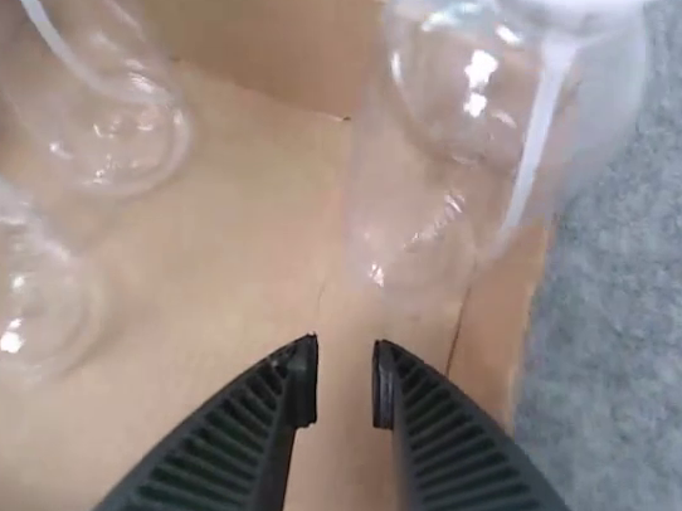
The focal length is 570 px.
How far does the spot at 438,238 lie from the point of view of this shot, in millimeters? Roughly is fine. approximately 172 millimetres
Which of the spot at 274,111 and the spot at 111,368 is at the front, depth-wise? the spot at 111,368
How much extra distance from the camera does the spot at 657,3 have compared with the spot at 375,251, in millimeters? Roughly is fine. approximately 46 millimetres
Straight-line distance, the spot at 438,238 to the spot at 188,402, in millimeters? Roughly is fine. approximately 85 millimetres
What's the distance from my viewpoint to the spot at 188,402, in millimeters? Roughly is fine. approximately 155 millimetres
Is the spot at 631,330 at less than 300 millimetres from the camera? yep
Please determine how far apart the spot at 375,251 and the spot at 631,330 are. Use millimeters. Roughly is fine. approximately 83 millimetres
